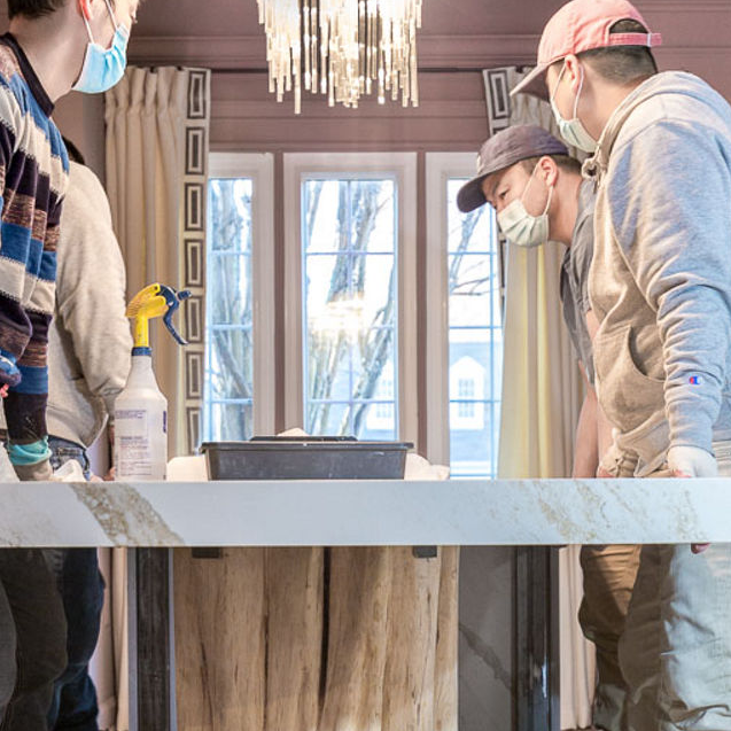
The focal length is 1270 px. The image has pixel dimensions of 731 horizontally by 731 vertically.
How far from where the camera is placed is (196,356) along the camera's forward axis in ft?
14.4

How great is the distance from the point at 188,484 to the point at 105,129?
138 inches

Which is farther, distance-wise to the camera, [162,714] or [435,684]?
[162,714]

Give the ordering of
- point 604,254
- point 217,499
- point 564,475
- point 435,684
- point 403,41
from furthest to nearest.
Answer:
point 564,475
point 403,41
point 604,254
point 435,684
point 217,499

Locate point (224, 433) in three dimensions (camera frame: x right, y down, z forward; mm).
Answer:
(-511, 245, 4596)

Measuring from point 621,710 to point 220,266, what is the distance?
288cm

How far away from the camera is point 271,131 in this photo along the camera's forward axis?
4.61m

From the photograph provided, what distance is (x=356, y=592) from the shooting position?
4.69 feet

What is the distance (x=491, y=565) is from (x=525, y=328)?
231 cm

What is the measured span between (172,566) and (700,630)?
0.69 meters

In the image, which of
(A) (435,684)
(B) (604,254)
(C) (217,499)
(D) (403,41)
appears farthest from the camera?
(D) (403,41)

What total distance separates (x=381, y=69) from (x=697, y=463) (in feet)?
5.60

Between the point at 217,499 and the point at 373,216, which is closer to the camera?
the point at 217,499

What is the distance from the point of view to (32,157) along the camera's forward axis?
161 centimetres

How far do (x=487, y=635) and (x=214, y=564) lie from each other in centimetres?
86

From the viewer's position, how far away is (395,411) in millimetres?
4606

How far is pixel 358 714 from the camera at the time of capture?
1.40 m

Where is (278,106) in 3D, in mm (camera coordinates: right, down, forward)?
(-317, -943, 4619)

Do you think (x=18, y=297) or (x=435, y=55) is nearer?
(x=18, y=297)

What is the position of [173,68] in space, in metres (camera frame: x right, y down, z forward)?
(-0.68, -1.05, 4.49)

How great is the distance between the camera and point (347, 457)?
138cm

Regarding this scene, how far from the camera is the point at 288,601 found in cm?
142

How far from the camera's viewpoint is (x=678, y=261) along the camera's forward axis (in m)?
1.66
